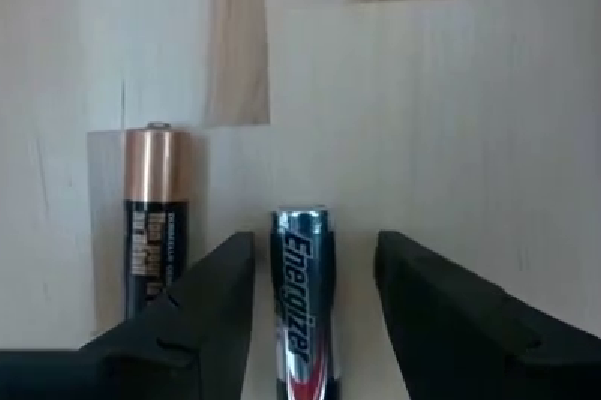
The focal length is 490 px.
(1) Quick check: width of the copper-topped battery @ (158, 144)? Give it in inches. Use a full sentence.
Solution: The estimated width of the copper-topped battery @ (158, 144) is 0.5 inches.
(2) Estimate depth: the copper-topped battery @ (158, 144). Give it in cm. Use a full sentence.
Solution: Relative to the camera, the copper-topped battery @ (158, 144) sits at a depth of 9.4 centimetres.
